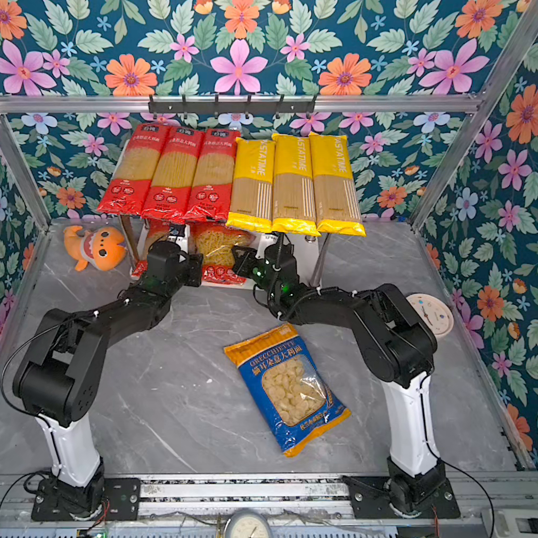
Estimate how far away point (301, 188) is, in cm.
77.1
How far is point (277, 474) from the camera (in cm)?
79.0
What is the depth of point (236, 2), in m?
0.79
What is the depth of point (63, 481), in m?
0.64
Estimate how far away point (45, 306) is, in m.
1.05
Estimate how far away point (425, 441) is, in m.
0.63
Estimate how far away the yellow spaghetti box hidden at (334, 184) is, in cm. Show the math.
Physical size ≈ 8.2 cm
Edges: (314, 186), (354, 182)
Size in pixels = √((354 − 314)² + (186 − 182)²) = 40 px
Focal length ≈ 390 px
Distance = focal length × physical size ÷ size in pixels = 390 × 8.2 ÷ 40 = 79.9 cm
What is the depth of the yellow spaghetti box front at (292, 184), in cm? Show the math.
Physical size ≈ 8.5 cm
Edges: (271, 184), (314, 184)
Size in pixels = 314 − 271 = 43 px
Distance = focal length × physical size ÷ size in pixels = 390 × 8.5 ÷ 43 = 77.1 cm
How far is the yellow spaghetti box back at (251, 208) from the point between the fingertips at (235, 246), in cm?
27.3
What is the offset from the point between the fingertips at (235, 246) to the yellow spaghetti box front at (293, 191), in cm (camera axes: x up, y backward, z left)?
10.3, 23.9, -10.1
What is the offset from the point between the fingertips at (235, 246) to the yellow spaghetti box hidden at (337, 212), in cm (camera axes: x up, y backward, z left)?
5.6, 28.2, -17.4
